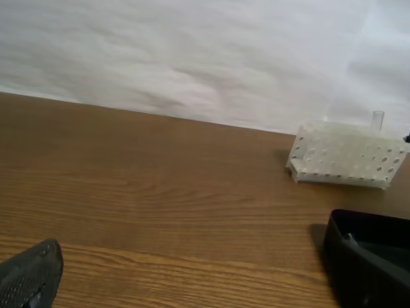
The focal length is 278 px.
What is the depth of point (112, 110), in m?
0.62
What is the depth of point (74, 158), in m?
0.44
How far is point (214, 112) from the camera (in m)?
0.63
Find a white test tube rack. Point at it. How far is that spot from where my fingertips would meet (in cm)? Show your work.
Where the fingertips would meet: at (195, 257), depth ≈ 9.6 cm
White test tube rack: at (346, 154), depth ≈ 45.8 cm
Ahead = object depth − fingertip depth = 45.8 − 9.6 = 36.2 cm
Right of the fingertips ≈ 25.2 cm
Down from the fingertips ≈ -3.6 cm
Distance = √(ahead² + right² + down²) = √(36.2² + 25.2² + (-3.6)²) = 44.3 cm
